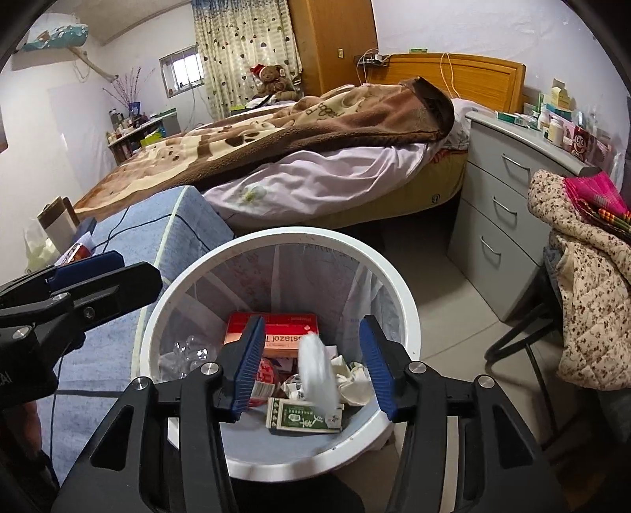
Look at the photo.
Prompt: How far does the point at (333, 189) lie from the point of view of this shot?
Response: 22.3 inches

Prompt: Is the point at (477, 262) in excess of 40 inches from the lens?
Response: no

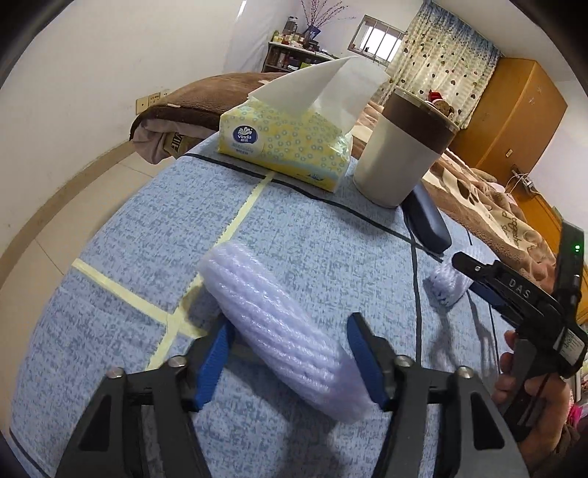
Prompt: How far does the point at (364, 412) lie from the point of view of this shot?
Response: 3.6 inches

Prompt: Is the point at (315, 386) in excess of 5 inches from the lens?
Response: no

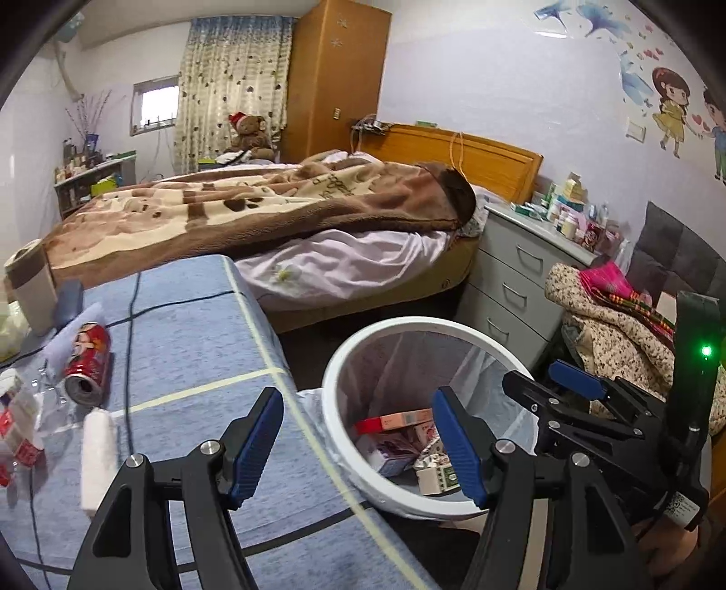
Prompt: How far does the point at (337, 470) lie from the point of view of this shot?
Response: 7.5 inches

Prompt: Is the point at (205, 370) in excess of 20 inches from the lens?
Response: no

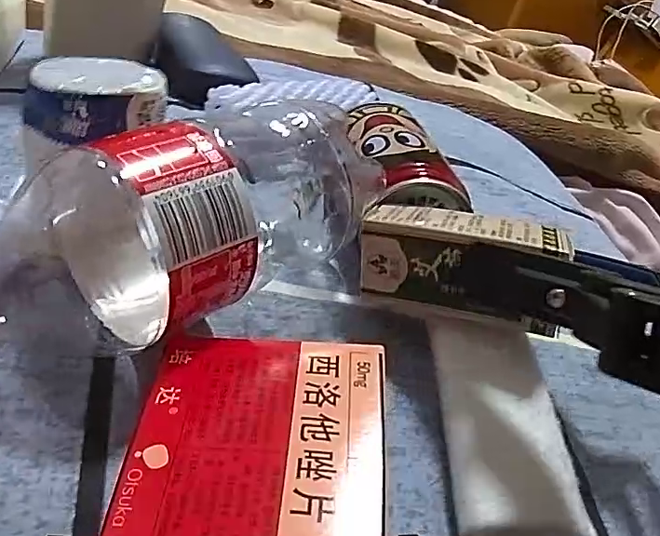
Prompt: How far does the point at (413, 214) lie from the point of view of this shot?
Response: 7.8 inches

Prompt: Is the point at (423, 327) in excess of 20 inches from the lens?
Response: no

